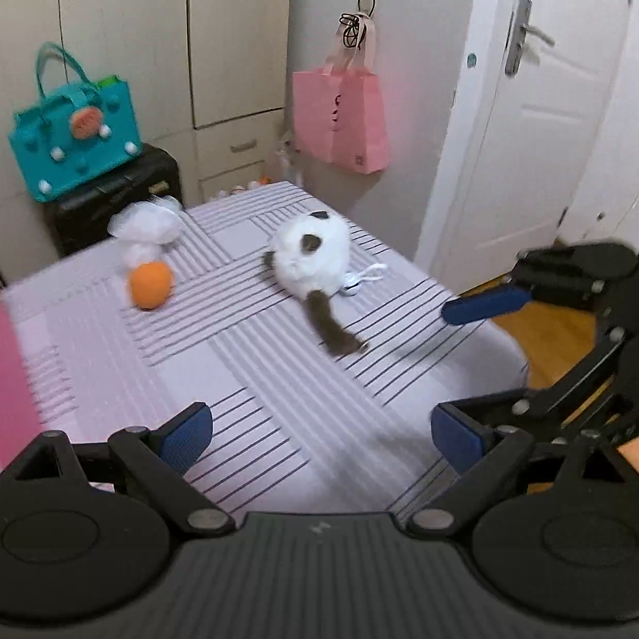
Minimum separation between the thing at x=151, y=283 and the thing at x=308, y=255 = 8.8 cm
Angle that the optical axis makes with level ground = 47 degrees
